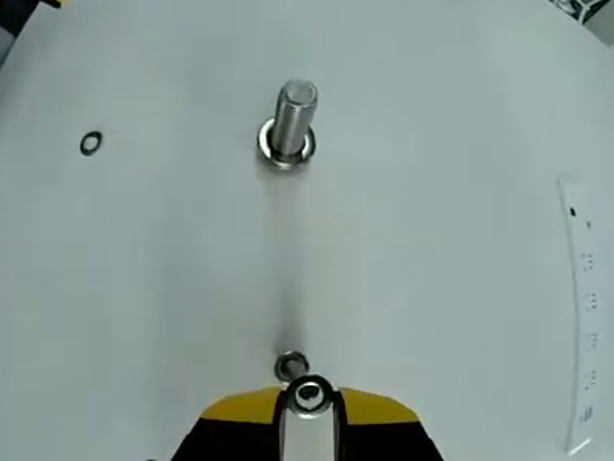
(1) How much more remote from the camera is the loose washer seen at (93,145) than the small washer seen at (312,398) (centimetres)?
Solution: 6.9 centimeters.
(2) How much more remote from the camera is point (533,316) than the large upright bolt seen at (289,121) (centimetres)?
Solution: 5.7 centimeters.
(3) How much more remote from the camera is point (185,111) than point (99,441) (centimetres)?
Solution: 6.1 centimeters.
(4) How much more remote from the camera is point (249,142) than the small upright bolt seen at (293,366) (centimetres)?
Solution: 3.1 centimeters.
(5) From the camera's point of view, is point (437,369) more than 40 centimeters away? Return a boolean.
Solution: False
(6) Length of the straight line joining the loose washer seen at (93,145) and point (437,329) (centimetres)?
Solution: 26.4 centimeters.
(7) How far back from the lens is point (276,19) (centimetres)?
Solution: 23.8 centimeters.
